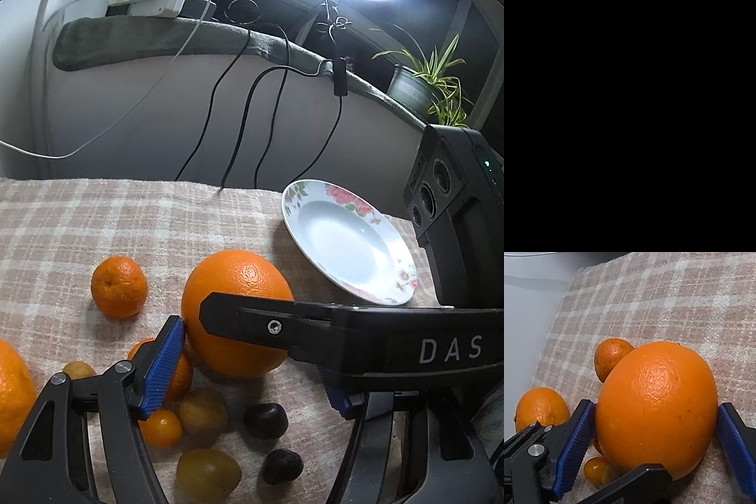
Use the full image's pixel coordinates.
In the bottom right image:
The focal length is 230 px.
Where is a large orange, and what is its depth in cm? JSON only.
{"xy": [656, 408], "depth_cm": 9.5}
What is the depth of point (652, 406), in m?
0.096
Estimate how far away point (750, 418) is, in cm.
11.4
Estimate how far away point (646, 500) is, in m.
0.076
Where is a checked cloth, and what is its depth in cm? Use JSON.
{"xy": [670, 304], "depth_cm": 18.9}
